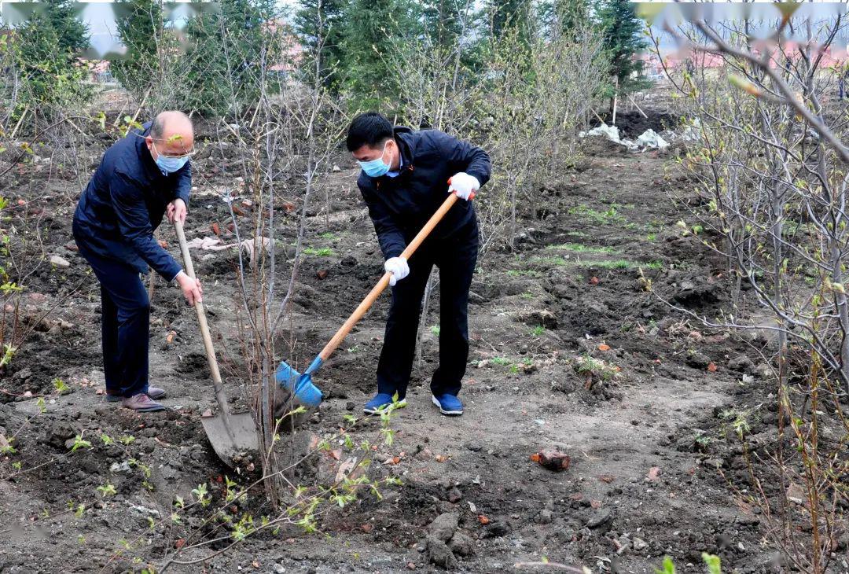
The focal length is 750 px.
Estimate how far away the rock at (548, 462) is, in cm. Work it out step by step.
Opposite edges: (531, 454), (569, 466)
Physical size ≈ 20.8 cm
Apparent size = √((569 − 531)² + (466 − 454)²) = 40 px
Distance = focal length × physical size ÷ apparent size = 750 × 20.8 ÷ 40 = 390.0 cm
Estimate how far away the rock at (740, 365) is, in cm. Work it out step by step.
Opposite edges: (727, 363), (754, 365)
Physical size ≈ 20.5 cm
Apparent size = √((754 − 727)² + (365 − 363)²) = 27 px
Distance = focal length × physical size ÷ apparent size = 750 × 20.5 ÷ 27 = 569.4 cm
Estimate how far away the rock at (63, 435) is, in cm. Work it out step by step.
Opposite edges: (49, 435), (76, 435)
Physical size ≈ 13.8 cm
Apparent size = 76 − 49 = 27 px
Distance = focal length × physical size ÷ apparent size = 750 × 13.8 ÷ 27 = 383.3 cm
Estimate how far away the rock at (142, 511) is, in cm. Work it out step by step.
Opposite edges: (129, 506), (160, 516)
Physical size ≈ 15.0 cm
Apparent size = √((160 − 129)² + (516 − 506)²) = 33 px
Distance = focal length × physical size ÷ apparent size = 750 × 15.0 ÷ 33 = 340.9 cm
